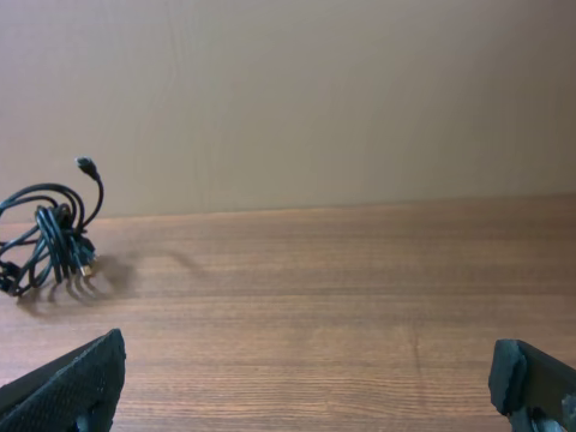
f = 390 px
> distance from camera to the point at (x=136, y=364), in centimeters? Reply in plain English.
I'd estimate 36.3 centimeters.
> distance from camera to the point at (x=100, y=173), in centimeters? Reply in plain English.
I'd estimate 65.6 centimeters.
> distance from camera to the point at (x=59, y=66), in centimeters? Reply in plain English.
I'd estimate 58.5 centimeters.
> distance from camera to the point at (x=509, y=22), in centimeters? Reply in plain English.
I'd estimate 48.6 centimeters.
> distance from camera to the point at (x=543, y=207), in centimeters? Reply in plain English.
I'd estimate 54.7 centimeters.
